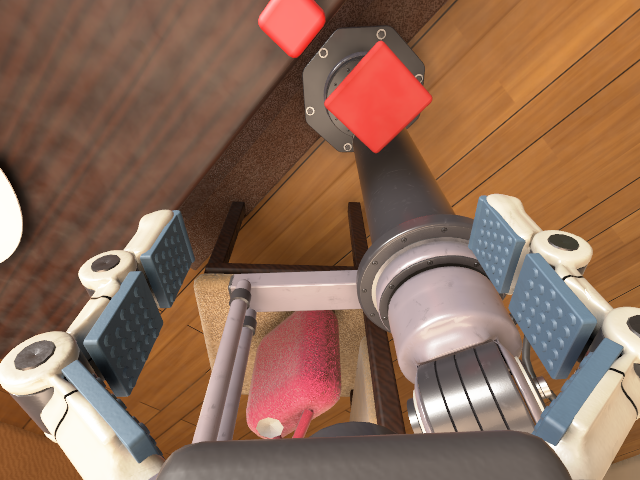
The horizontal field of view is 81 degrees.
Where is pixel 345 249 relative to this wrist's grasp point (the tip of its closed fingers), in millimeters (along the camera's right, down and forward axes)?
(98, 43, 1356)

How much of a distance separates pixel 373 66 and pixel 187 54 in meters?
0.205

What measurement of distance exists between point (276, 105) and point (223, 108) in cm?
75.6

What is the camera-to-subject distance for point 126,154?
0.473 m

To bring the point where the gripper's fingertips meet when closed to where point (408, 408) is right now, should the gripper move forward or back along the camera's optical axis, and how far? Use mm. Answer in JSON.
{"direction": "forward", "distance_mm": 165}

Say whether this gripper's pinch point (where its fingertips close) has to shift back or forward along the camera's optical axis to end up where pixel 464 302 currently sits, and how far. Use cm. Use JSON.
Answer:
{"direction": "forward", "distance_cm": 17.6}

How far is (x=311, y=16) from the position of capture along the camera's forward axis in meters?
0.344

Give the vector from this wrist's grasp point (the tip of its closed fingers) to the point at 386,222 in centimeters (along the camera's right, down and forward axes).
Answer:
(7.8, -1.7, 31.7)

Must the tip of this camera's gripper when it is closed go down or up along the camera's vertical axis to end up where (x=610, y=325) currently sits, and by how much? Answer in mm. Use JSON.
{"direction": "down", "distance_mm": 23}

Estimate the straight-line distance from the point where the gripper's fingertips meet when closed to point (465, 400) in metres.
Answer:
0.201

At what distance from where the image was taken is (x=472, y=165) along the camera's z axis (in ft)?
4.235

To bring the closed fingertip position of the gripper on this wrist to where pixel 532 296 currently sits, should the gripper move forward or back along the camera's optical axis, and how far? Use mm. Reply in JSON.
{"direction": "back", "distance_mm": 37}

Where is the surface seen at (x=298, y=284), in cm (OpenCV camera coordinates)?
(-2.5, 5.2, 44.0)

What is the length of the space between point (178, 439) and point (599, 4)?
111.51 inches

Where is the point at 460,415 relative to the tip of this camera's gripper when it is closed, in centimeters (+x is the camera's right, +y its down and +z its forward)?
(9.6, 12.9, 12.5)

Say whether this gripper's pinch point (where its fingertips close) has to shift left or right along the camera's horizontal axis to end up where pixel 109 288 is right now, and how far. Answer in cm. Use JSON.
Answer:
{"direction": "left", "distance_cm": 6.0}

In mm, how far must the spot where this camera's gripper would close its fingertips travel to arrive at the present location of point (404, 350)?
227

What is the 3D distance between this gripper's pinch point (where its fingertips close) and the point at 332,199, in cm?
123.7

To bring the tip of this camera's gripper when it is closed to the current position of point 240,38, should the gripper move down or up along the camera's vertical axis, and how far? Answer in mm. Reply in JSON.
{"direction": "up", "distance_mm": 210}

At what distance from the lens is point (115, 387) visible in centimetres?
9.5
